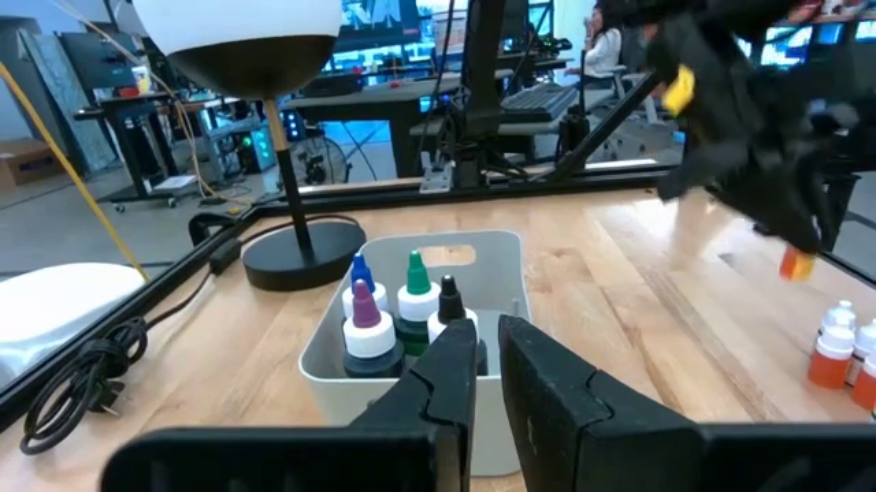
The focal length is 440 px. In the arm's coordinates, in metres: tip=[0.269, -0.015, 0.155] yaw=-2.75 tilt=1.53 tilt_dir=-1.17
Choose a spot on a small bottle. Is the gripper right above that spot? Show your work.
Small bottle: pixel (835, 347)
Going straight down, the gripper lands: below the picture
Gap right in the picture ≈ 0.238 m
Gap up in the picture ≈ 0.150 m
Picture right, in the arm's axes = (cos(yaw), sin(yaw)) = (cos(-2.75), sin(-2.75)) = (-0.924, -0.382)
Picture up, in the arm's axes = (-sin(yaw), cos(yaw)) = (0.382, -0.924)
Move = gap right * picture right + gap up * picture up = 0.238 * (-0.924, -0.382) + 0.150 * (0.382, -0.924) = (-0.163, -0.230) m
New position = tip + move = (0.269, -0.015) + (-0.163, -0.230) = (0.106, -0.245) m
Distance to move = sqrt((-0.163)^2 + (-0.230)^2) = 0.282 m
Lined up (within 0.02 m)? 0.282 >= 0.02, so no
